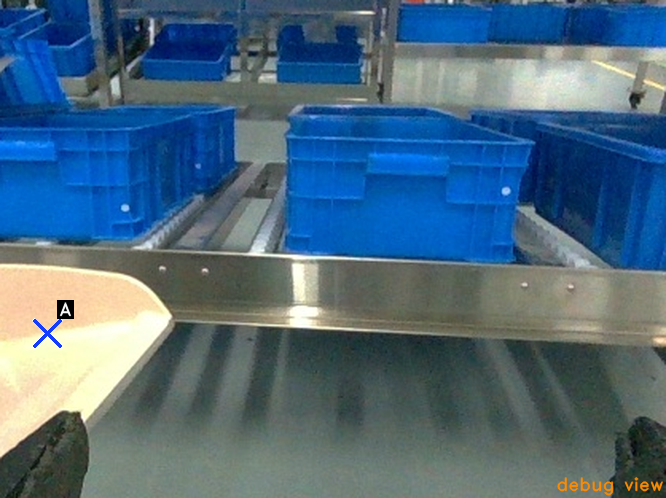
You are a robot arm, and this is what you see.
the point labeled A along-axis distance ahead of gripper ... 261 mm
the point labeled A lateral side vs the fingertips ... Left
